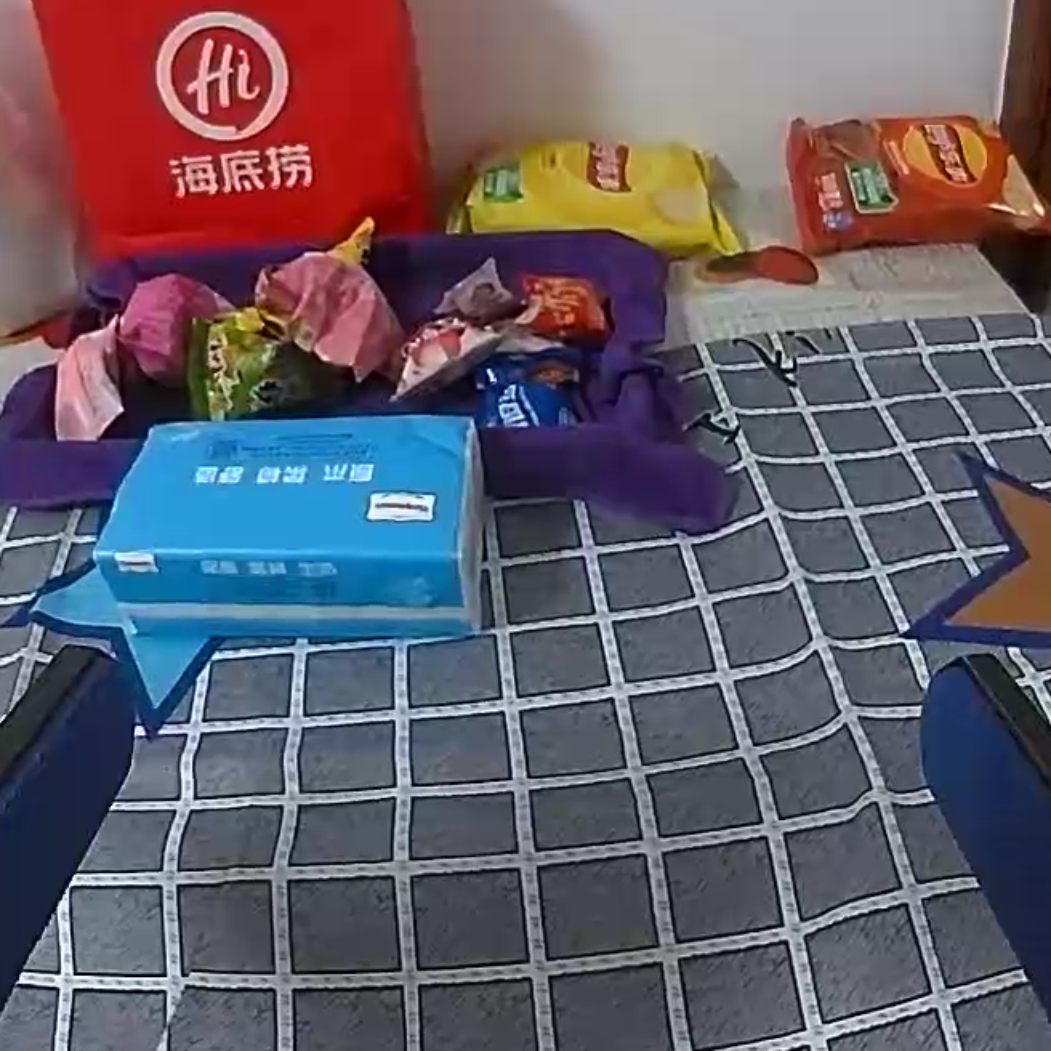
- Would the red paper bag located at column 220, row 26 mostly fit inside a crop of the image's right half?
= no
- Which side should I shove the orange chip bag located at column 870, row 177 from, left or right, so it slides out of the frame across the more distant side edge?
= right
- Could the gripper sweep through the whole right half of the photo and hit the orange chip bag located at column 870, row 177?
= yes
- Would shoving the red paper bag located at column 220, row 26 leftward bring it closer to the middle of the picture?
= no
